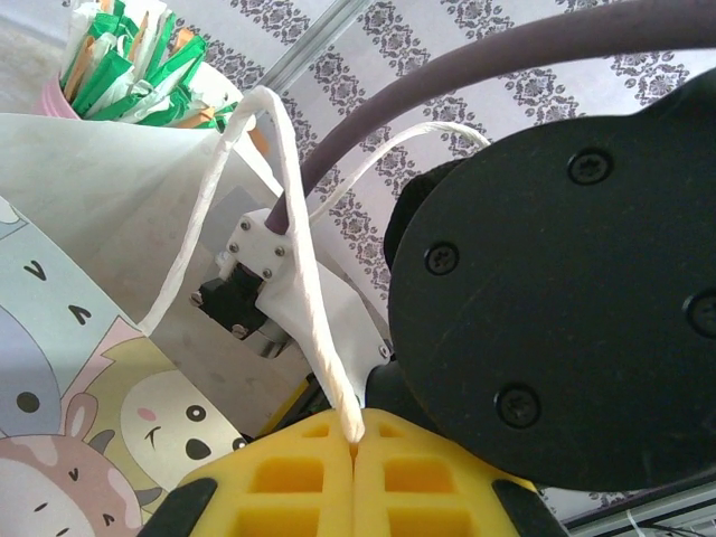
Please report the distance between the lens and the spot at pixel (x=394, y=102).

9.7 cm

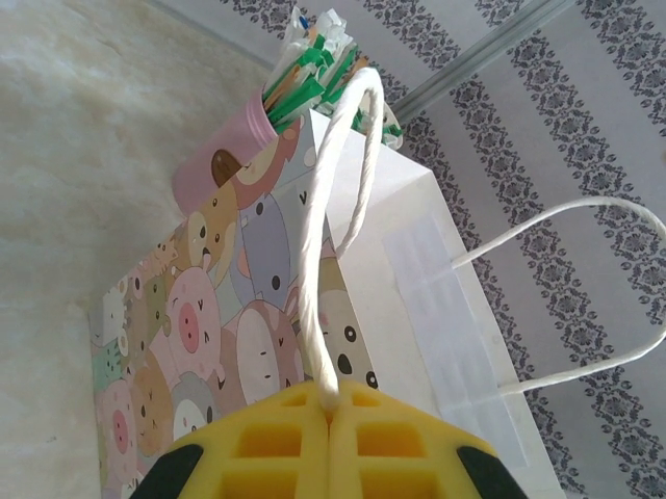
Please report the distance between the lens and the spot at pixel (x=661, y=101).

65.9 cm

